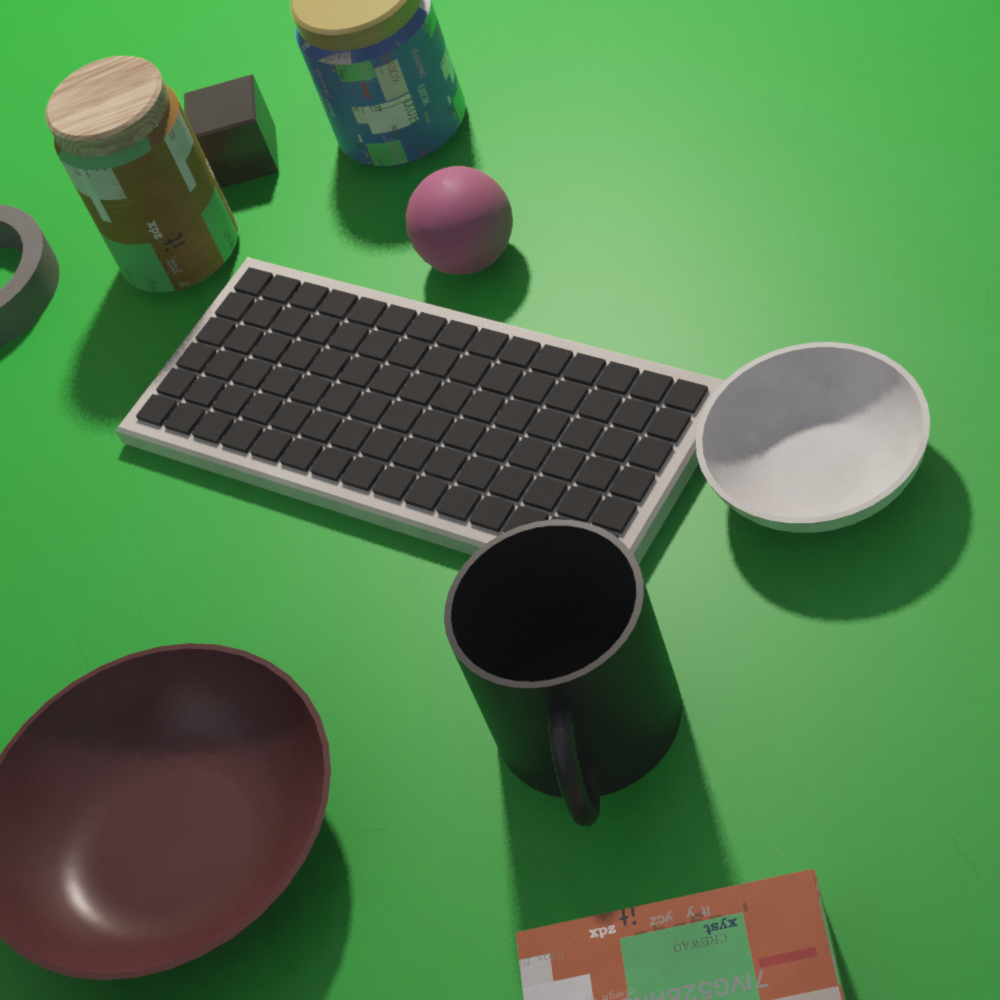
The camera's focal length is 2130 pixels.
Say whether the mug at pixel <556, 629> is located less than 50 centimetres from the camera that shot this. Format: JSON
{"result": false}

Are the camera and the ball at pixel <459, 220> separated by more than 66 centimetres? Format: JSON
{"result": true}

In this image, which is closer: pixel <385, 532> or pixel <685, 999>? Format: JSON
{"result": "pixel <685, 999>"}

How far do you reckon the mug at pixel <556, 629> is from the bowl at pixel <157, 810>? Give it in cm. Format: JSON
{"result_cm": 20.0}

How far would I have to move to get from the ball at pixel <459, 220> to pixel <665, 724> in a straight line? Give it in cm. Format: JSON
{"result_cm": 31.6}

